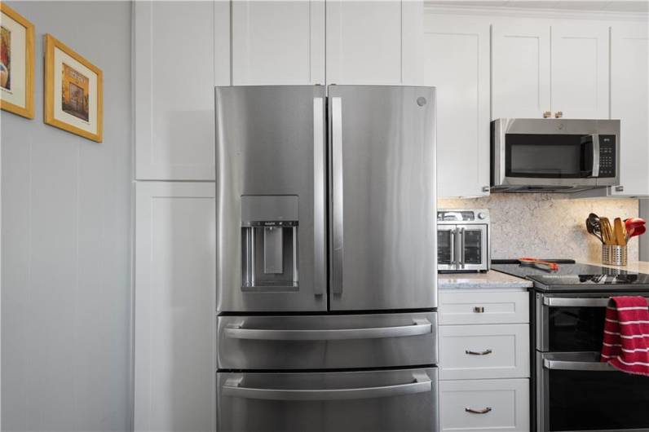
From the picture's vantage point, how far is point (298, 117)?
1.52m

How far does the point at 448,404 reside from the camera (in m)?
1.84

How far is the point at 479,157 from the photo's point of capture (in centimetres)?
222

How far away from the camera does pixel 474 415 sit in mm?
1839

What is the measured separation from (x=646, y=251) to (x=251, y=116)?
106 inches

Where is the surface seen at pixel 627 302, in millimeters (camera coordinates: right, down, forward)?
(1336, 383, 1704)

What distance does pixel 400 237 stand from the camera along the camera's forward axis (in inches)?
60.6

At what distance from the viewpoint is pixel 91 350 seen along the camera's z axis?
1526 millimetres

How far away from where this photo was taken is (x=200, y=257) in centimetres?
177

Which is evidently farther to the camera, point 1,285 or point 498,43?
point 498,43

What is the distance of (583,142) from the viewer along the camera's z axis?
2.21m

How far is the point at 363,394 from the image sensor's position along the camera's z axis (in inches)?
58.7

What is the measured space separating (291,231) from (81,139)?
88 cm

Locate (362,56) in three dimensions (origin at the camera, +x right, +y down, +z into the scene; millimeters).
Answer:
(176, -741, 1796)

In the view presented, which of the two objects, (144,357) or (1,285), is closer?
(1,285)

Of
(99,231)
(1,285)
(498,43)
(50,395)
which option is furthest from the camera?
(498,43)

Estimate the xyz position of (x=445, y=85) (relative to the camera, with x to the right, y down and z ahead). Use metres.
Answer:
(0.69, -0.75, 2.20)

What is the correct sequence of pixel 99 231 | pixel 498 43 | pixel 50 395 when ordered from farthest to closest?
pixel 498 43 > pixel 99 231 > pixel 50 395

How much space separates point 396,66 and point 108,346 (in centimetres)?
177

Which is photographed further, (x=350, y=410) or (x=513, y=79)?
(x=513, y=79)

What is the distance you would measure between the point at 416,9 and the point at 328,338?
1.52m

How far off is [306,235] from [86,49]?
1.15m

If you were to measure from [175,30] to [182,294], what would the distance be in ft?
3.98
